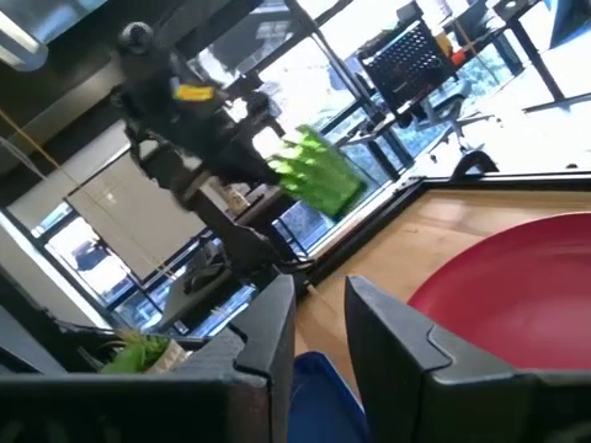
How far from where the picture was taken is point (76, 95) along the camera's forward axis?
309.9cm

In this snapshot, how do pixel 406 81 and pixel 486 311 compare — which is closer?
pixel 486 311

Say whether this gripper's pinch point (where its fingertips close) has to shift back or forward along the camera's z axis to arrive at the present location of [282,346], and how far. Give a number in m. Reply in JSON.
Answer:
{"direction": "back", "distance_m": 0.040}

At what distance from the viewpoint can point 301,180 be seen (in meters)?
0.482

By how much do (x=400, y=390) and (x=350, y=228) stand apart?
0.811 metres

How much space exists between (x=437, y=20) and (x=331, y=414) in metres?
2.910

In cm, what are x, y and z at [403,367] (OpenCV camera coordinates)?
(1.8, 2.5, 6.9)

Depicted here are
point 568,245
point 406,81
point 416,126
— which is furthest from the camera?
point 416,126

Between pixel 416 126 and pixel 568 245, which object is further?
pixel 416 126

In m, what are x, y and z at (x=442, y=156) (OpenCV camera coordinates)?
(1.339, -0.590, 3.681)

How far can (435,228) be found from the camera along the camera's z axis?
0.662 m

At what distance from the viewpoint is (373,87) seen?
254.2cm

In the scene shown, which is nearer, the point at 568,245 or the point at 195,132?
the point at 568,245

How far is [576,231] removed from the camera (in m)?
0.391

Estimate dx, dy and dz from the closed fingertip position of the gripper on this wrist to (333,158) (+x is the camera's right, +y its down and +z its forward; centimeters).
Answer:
(3.7, -9.4, 37.1)

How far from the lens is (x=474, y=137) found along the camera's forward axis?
3.682m

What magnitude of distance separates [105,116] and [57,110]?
354 millimetres

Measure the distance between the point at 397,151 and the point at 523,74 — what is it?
1398 mm

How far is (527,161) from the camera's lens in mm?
2707

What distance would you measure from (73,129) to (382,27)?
2.462m

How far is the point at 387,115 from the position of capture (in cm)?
258.9

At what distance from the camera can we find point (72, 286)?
320.2cm

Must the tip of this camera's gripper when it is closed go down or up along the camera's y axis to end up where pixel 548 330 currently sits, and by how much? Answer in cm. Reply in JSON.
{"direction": "down", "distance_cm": 7.6}

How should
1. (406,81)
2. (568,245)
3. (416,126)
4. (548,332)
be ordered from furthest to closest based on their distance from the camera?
(416,126) → (406,81) → (568,245) → (548,332)

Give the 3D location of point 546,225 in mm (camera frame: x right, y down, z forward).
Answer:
(259, 4, 418)

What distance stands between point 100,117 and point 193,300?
265.4 cm

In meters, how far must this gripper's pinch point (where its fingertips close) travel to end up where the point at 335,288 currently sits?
0.625
